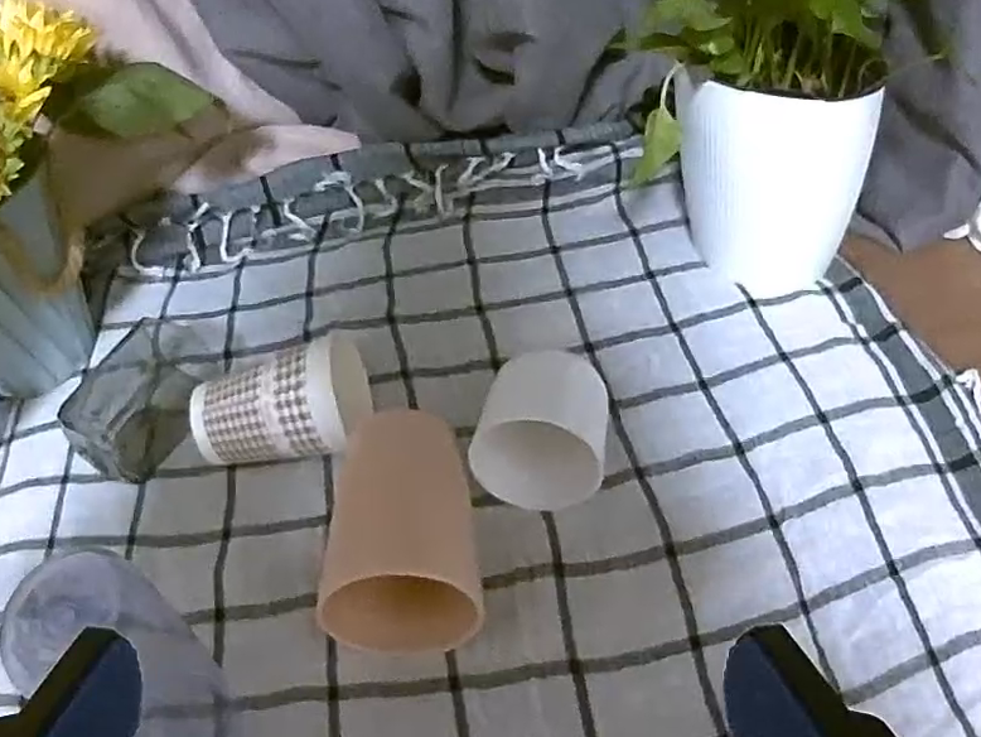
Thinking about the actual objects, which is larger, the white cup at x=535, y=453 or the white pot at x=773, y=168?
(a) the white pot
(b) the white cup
a

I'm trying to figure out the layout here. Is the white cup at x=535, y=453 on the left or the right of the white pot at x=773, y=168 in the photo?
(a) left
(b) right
a

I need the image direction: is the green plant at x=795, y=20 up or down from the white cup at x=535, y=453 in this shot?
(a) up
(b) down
a

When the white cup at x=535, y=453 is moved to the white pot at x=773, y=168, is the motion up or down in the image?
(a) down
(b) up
b

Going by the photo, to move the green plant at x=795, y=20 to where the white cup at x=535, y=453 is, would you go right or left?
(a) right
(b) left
b

